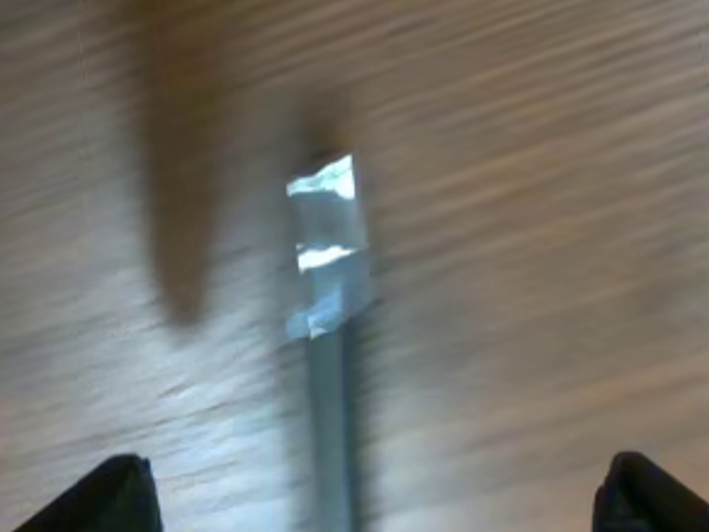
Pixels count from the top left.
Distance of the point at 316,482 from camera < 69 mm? Nope
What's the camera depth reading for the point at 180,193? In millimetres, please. 93 mm
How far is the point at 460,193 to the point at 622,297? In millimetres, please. 28 mm
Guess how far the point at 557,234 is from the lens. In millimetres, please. 97 mm
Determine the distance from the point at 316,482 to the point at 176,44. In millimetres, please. 75 mm
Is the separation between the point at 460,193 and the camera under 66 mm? Nope
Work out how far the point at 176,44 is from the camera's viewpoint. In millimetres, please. 81 mm
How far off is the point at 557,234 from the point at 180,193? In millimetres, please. 46 mm
